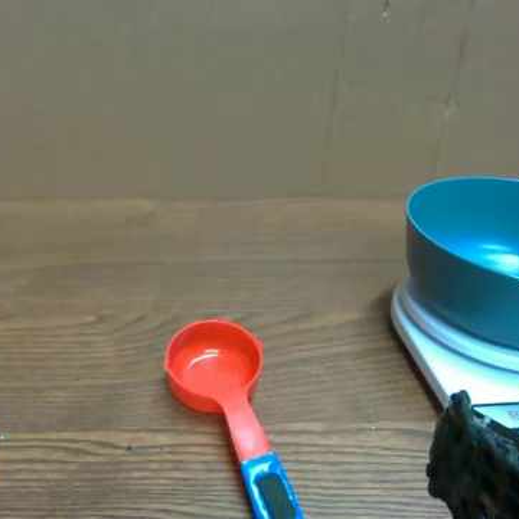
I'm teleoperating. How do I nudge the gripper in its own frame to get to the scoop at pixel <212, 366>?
left by 0.4 centimeters, down by 13.9 centimeters and forward by 19.1 centimeters

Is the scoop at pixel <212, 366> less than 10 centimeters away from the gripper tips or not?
no

